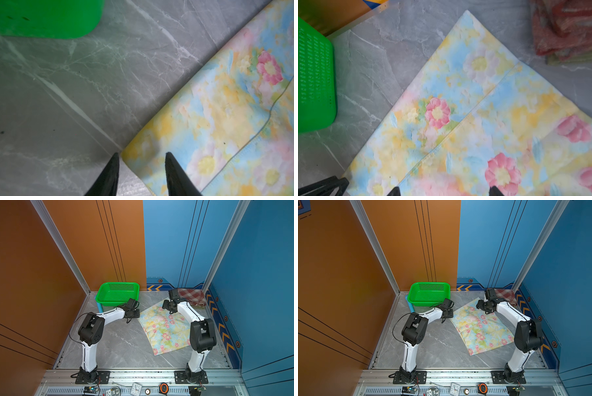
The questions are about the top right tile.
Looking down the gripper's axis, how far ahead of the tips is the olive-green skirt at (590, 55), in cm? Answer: 11.0cm
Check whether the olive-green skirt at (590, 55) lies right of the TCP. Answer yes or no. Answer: Yes
